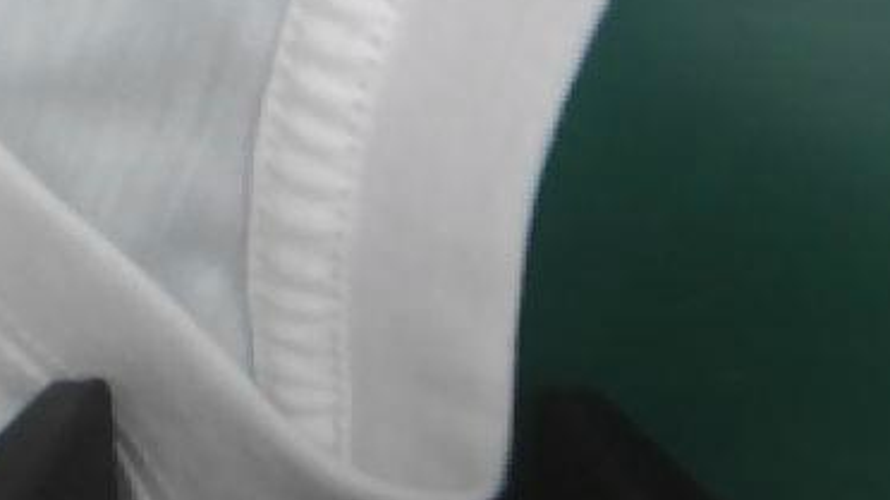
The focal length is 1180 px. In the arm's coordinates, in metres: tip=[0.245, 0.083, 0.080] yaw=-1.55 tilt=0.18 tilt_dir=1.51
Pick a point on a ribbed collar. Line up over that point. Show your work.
Ribbed collar: at (352, 120)
Where the gripper would land: (323, 468)
Error right in the image ≈ 0.002 m
Error up in the image ≈ 0.039 m
Image right, in the arm's axes = (cos(yaw), sin(yaw)) = (cos(-1.55), sin(-1.55)) = (0.021, -1.000)
Image up, in the arm's axes = (-sin(yaw), cos(yaw)) = (1.000, 0.021)
Move = error right × image right + error up × image up = 0.002 × (0.021, -1.000) + 0.039 × (1.000, 0.021) = (0.039, -0.001) m
Goal = tip + move = (0.245, 0.083) + (0.039, -0.001) = (0.284, 0.082) m
Distance to move = √(0.039² + (-0.001)²) = 0.039 m
Lined up before the move (within 0.02 m)? 0.039 ≥ 0.02, so no
